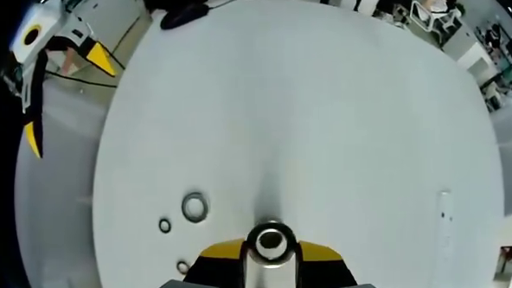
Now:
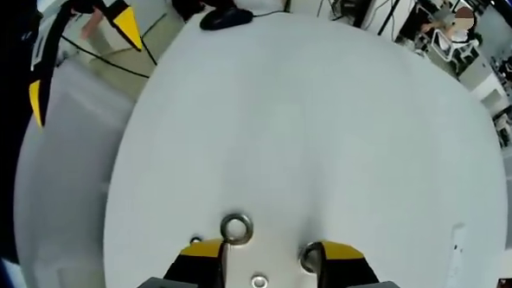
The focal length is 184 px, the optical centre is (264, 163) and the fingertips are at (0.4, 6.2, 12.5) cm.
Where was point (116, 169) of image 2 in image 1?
[96, 179]
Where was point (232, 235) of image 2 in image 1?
[191, 214]
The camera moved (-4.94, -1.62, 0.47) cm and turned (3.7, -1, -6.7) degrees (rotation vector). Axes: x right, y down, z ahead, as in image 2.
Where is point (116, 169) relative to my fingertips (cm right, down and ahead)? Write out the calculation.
Match in image 1: (96, 179)
Lens distortion: too large to triangulate
Depth ≈ 20.3 cm
Right of the camera ≈ -21.4 cm
Down from the camera ≈ 1.0 cm
From the fingertips = (right, down, depth) - fingertips = (-21.4, 1.0, 20.3) - (0.4, 6.2, 12.5) = (-21.8, -5.2, 7.8) cm
If I closed now, would that point be between the fingertips? no
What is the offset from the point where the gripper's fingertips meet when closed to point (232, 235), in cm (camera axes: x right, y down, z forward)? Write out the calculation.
Match in image 1: (191, 214)
Lens distortion: too large to triangulate
Depth ≈ 18.3 cm
Right of the camera ≈ -3.4 cm
Down from the camera ≈ 7.7 cm
From the fingertips = (right, down, depth) - fingertips = (-3.4, 7.7, 18.3) - (0.4, 6.2, 12.5) = (-3.8, 1.5, 5.8) cm
If I closed now, would that point be between the fingertips? no
